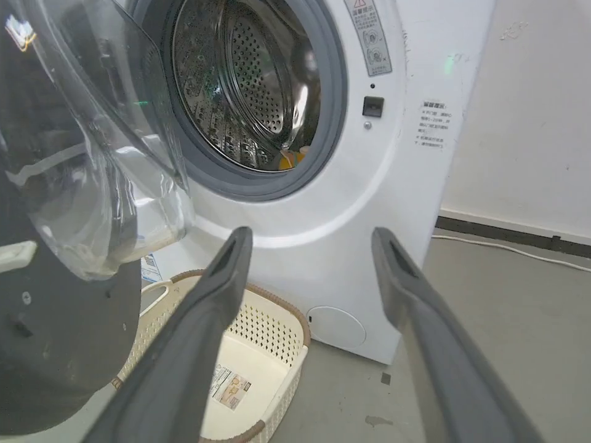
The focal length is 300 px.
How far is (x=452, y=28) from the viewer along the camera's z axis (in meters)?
0.263

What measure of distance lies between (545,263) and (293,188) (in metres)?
0.800

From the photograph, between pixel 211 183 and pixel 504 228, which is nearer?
pixel 211 183

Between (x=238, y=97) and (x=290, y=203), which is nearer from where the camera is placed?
(x=290, y=203)

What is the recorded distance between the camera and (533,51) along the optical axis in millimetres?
636

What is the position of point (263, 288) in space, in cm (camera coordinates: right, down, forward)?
(-5.9, 12.6, 57.1)

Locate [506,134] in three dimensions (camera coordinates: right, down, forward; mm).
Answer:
(536, -221, 737)

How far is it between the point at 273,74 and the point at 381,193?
52.8 centimetres

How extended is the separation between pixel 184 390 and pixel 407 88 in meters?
0.327

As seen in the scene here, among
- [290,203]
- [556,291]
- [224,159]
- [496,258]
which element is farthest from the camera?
[496,258]

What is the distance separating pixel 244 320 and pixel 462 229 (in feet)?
2.327

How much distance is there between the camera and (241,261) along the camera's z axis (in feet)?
0.317

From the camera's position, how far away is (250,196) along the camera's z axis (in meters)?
0.493

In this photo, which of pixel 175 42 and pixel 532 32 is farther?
pixel 532 32

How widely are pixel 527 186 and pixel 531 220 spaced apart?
10.6cm

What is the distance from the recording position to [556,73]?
0.638m

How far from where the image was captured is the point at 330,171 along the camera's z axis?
1.349 ft

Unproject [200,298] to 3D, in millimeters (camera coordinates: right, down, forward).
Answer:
(-25, 21, 81)

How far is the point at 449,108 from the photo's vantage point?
0.297m

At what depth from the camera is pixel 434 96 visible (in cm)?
29.6

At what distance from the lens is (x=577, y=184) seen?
72.7cm

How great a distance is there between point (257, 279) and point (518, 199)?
74.5 cm

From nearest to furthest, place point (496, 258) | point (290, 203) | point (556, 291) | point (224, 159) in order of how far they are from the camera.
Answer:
point (290, 203) < point (224, 159) < point (556, 291) < point (496, 258)
